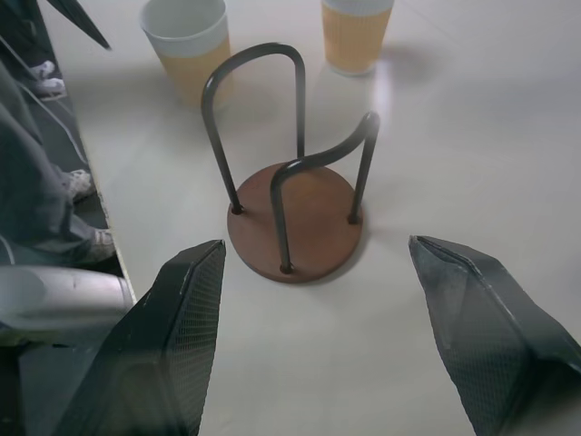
Which one's nearer, the surface at <546, 316> or the surface at <351, 298>?
The surface at <546, 316>.
Please determine whether the surface at <378, 57> is closer to the camera than the surface at <291, 281>.
No.
Verify: the surface at <207, 259> has smaller depth from the camera than the surface at <26, 149>.
Yes.
Tell me how far it is between the surface at <26, 149> and the surface at <378, 57>.
30.1 inches.
Depth to the surface at <342, 297>, please.
9.7 inches.
How long would a straight line from the surface at <546, 316> to the surface at <342, 297> be?
7.4 inches.
Calculate the distance from the surface at <351, 298> to the surface at <207, 259>.
7.1 inches.
